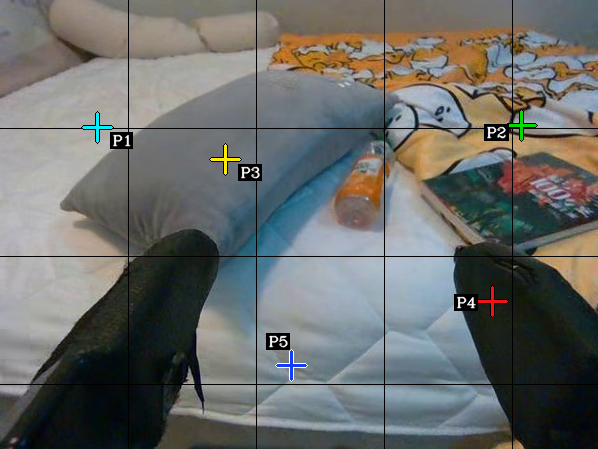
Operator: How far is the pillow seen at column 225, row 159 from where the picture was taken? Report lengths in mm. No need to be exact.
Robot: 389 mm
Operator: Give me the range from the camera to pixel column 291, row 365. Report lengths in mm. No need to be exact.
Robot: 393 mm
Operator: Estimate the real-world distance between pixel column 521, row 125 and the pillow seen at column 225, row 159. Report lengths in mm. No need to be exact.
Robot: 457 mm
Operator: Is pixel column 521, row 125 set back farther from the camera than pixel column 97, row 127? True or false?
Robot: False
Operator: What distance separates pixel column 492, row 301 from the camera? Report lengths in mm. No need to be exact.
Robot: 82 mm
